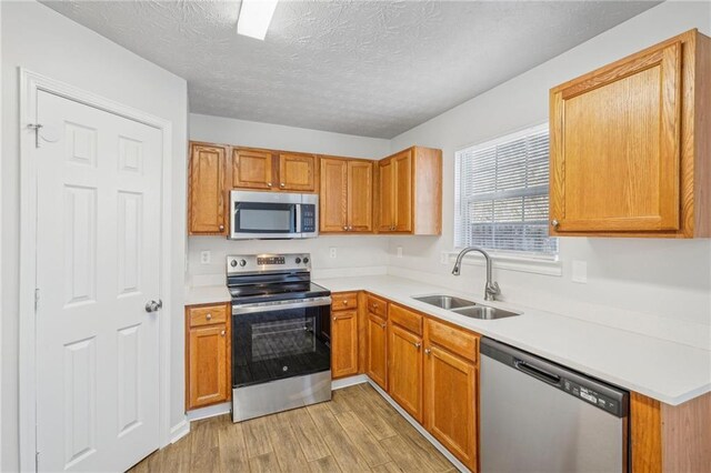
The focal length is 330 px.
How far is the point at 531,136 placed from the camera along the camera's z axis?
222cm

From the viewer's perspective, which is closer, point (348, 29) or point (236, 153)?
point (348, 29)

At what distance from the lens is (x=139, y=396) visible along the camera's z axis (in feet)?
6.75

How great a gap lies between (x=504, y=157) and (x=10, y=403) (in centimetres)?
313

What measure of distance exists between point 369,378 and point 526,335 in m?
1.78

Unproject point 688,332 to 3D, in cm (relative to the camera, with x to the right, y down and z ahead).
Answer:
(149, 43, 147)

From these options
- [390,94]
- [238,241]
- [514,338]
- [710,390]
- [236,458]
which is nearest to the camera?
[710,390]

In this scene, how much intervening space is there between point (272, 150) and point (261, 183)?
0.34 m

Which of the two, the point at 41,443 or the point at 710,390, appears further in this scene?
the point at 41,443

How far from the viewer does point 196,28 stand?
5.82 feet

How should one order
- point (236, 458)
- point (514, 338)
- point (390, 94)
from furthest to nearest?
point (390, 94), point (236, 458), point (514, 338)

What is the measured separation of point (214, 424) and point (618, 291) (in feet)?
9.06

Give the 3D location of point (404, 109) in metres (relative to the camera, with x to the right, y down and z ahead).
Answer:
(0.44, -1.14, 2.94)

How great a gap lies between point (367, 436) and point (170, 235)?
193 centimetres

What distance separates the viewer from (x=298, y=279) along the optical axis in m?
3.35

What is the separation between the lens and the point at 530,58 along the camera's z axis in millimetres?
2045

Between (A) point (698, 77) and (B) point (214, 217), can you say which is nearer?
(A) point (698, 77)

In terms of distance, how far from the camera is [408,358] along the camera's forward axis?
244cm

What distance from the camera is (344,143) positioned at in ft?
12.3

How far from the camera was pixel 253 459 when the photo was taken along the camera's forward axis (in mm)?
2080

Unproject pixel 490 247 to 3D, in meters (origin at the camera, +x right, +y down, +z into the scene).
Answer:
(1.06, 0.08, 2.58)

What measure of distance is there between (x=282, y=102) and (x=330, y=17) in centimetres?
124

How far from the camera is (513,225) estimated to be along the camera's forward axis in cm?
238
